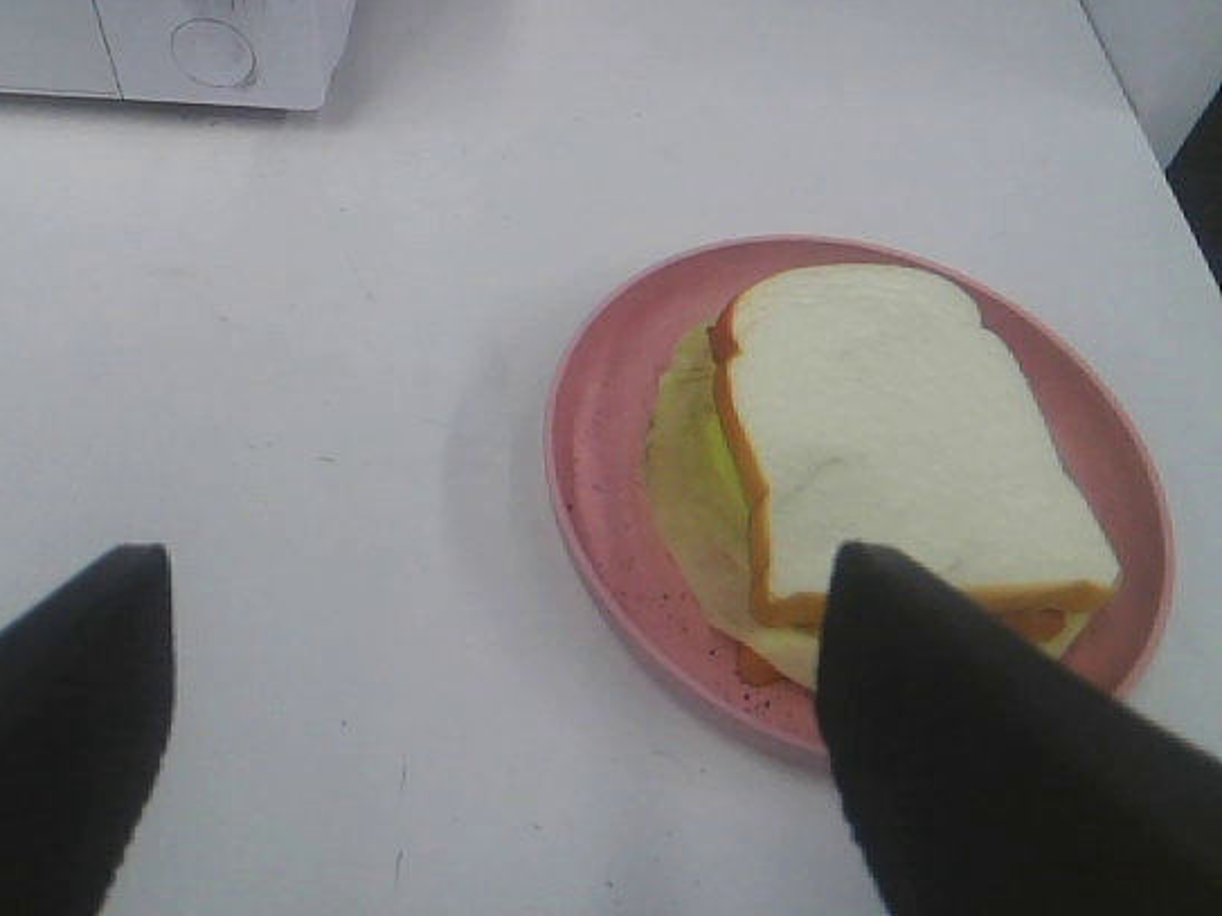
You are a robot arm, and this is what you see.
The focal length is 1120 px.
Q1. is the round button at [214, 55] thinner than 0.08 m across
Reply YES or NO.
A1. YES

Q2. For the log: distance between the sandwich at [849, 403] and the plate at [604, 392]? (in m)
A2. 0.093

Q3. Tell me the distance from the viewpoint to the sandwich. (in m)
A3. 0.371

Q4. How much distance separates the camera from the round button at [214, 55]? (in m)
A4. 0.494

Q5. The plate — depth? (in m)
A5. 0.424

